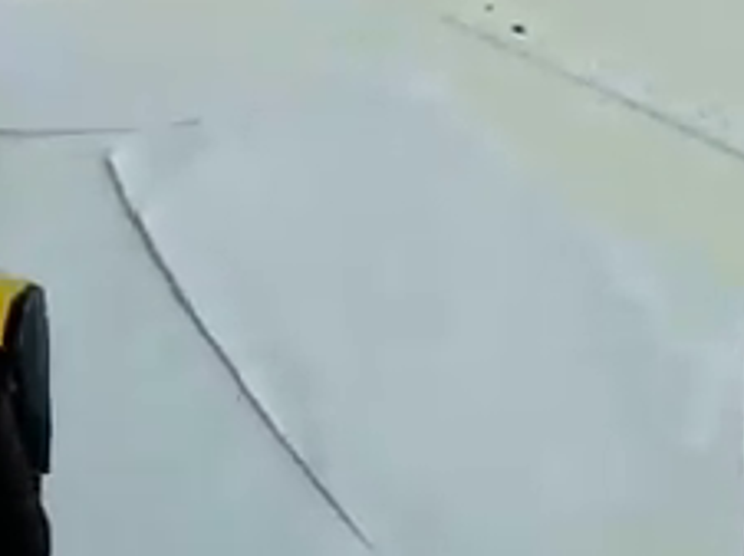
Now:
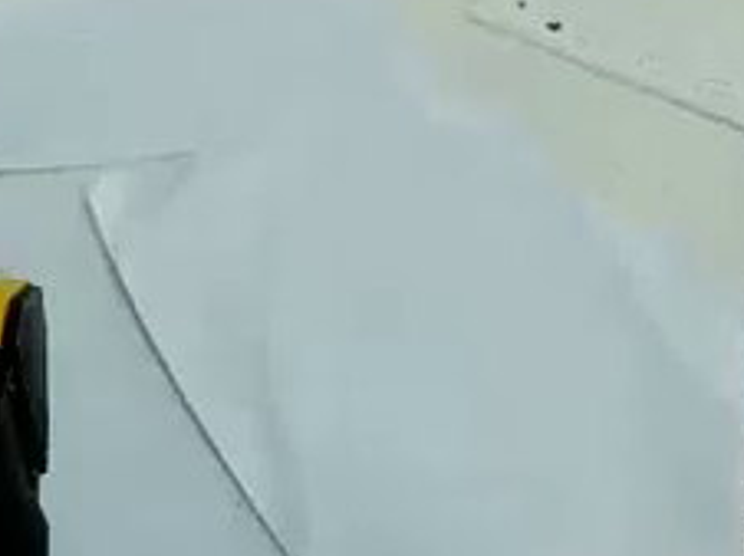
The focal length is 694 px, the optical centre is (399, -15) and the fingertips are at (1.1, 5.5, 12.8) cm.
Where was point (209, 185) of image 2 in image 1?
[220, 150]
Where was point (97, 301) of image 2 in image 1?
[120, 249]
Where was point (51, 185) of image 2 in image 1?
[70, 146]
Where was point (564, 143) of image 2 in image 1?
[531, 133]
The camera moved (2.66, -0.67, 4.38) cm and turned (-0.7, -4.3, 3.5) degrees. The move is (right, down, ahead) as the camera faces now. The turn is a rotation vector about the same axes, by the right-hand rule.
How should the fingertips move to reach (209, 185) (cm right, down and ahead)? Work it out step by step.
Match in image 1: (220, 150)
Lens distortion: large, but it has little effect on this depth
Without the rotation = (220, 150) rotated by (0.7, 4.3, -3.5) degrees = (285, 147)
Shift in x = 285 - 209 = 76 px
Pixels from centre = 285 - 399 = -114 px
Depth = (focal length · move right - pixels from centre · move ahead) / shift = (694 · 2.66 - (-114) · 4.38) / 76 = (1846.04 - (-499.32)) / 76 = 2345.36 / 76 = 30.9 cm
Right of the camera ≈ -9.0 cm
Down from the camera ≈ 9.5 cm
Offset = (right, down, depth) - fingertips = (-9.0, 9.5, 30.9) - (1.1, 5.5, 12.8) = (-10.1, 4.0, 18.1) cm
Is that point where the fingertips would close? no
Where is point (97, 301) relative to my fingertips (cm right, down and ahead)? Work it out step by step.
Match in image 1: (120, 249)
Lens distortion: too large to triangulate
Depth ≈ 24.5 cm
Right of the camera ≈ -12.5 cm
Down from the camera ≈ 13.0 cm
Offset = (right, down, depth) - fingertips = (-12.5, 13.0, 24.5) - (1.1, 5.5, 12.8) = (-13.6, 7.5, 11.7) cm
Is that point where the fingertips would close? no
